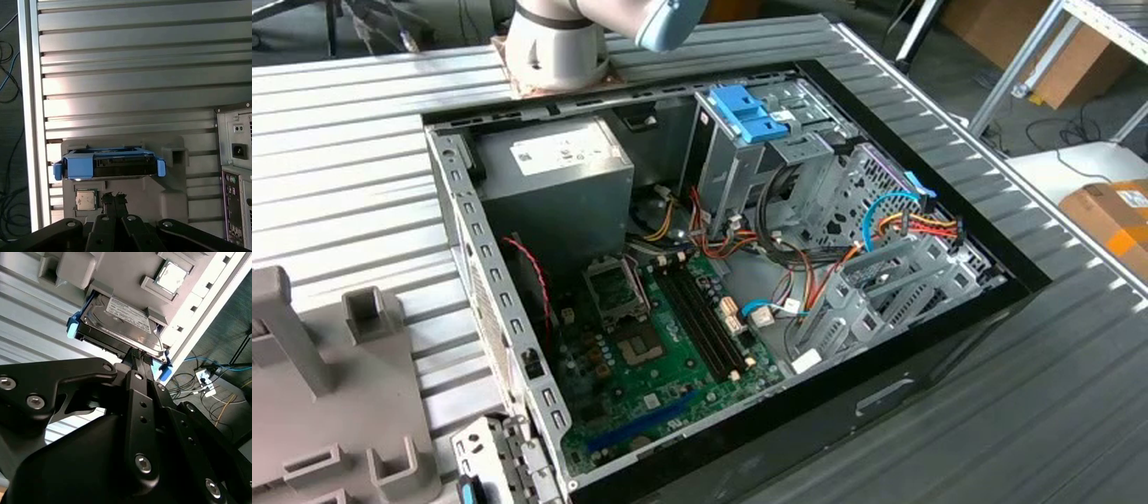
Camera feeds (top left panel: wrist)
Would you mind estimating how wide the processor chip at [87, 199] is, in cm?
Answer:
Approximately 3.6 cm.
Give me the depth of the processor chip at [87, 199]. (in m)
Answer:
Depth: 0.351 m.
